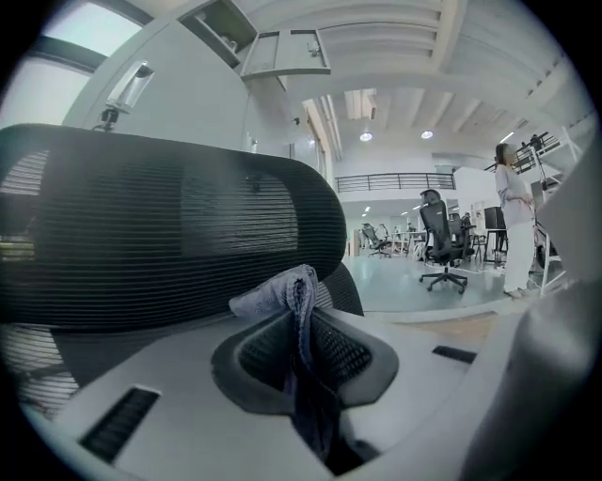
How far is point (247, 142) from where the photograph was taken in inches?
12.67

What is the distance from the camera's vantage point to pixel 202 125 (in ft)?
0.642

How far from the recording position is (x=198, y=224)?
0.113 metres

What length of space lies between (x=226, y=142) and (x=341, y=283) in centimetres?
36.9

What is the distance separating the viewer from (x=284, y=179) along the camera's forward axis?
15.0 cm

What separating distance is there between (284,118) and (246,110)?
0.945ft

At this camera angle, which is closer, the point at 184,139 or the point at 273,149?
the point at 184,139

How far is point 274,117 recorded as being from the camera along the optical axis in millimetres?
441

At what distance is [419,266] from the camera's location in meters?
2.546

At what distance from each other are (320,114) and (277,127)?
514.2 centimetres

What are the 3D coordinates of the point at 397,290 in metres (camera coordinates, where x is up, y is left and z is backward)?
(-0.664, -1.231, -1.538)

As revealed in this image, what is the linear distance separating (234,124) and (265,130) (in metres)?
0.154

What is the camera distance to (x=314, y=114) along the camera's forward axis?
3790 millimetres

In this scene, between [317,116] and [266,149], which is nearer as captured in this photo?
[266,149]

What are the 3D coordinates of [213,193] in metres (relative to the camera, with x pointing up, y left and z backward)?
(0.041, 0.080, -0.120)

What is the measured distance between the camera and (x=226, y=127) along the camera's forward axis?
24.9 centimetres

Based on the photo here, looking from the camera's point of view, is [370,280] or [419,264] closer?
[370,280]
